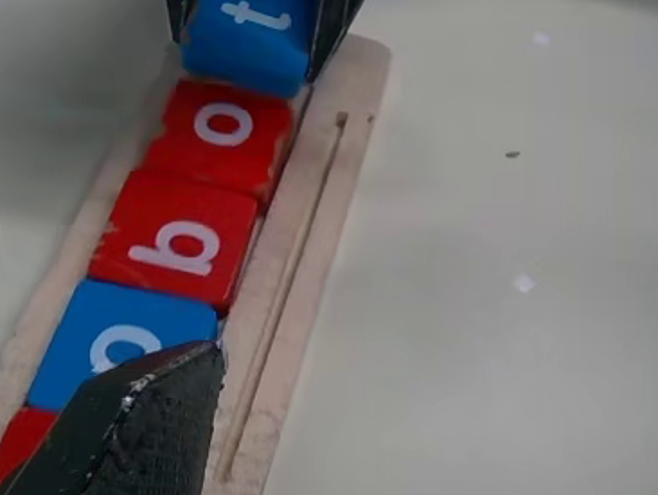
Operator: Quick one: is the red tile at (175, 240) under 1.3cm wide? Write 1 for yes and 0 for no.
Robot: 0
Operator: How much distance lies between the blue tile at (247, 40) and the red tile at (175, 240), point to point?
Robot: 5.4cm
